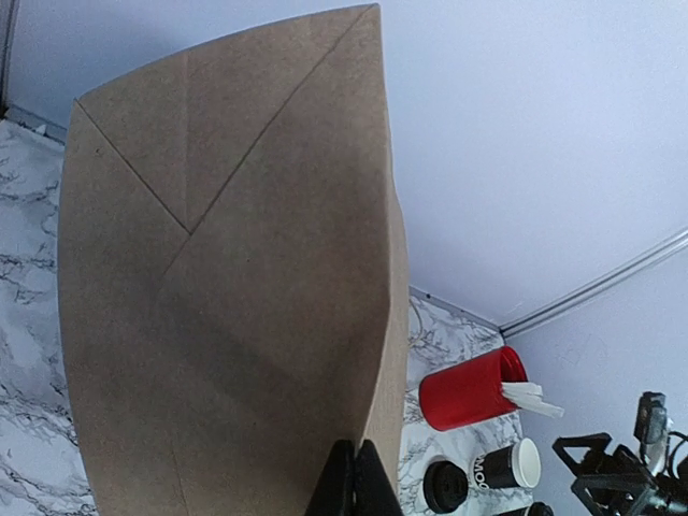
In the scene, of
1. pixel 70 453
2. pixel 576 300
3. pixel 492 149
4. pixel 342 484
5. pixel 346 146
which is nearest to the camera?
pixel 342 484

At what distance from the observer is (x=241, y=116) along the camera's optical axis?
0.330ft

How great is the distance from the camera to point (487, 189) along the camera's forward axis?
1.728 feet

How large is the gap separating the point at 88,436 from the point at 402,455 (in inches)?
18.31

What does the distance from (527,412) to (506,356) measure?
16.28 inches

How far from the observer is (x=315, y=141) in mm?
96

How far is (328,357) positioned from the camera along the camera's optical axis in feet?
0.313

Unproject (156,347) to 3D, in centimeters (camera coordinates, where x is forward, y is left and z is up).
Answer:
(10.6, 6.4, -2.7)

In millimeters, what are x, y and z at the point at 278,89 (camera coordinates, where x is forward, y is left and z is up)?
(98, 21, 52)

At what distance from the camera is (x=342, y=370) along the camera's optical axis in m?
0.095

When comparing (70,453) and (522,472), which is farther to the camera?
(522,472)

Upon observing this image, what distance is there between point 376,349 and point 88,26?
44.8 cm

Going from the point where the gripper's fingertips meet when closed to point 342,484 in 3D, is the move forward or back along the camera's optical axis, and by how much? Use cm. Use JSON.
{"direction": "back", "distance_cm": 2.4}

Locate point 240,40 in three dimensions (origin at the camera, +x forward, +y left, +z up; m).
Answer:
(0.099, 0.036, 0.073)

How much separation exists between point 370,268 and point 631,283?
0.940 m

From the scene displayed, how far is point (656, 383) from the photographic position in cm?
59.0

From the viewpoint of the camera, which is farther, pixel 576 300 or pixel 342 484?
pixel 576 300

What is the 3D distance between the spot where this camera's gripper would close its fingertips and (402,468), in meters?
0.455

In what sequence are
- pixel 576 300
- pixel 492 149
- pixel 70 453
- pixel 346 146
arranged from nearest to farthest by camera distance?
pixel 346 146, pixel 70 453, pixel 492 149, pixel 576 300

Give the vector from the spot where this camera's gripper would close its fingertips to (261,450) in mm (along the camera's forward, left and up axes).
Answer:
(6, 28, -4)

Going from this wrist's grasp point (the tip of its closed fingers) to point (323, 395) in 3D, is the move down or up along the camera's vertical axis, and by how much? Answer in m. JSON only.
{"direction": "up", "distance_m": 0.017}

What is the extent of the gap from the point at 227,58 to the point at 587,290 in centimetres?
95.7

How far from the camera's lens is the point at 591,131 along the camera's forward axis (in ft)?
1.409

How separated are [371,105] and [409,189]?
17.30 inches

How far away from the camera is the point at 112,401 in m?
0.110

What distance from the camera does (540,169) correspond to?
49.3cm

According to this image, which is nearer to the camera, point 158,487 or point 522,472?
point 158,487
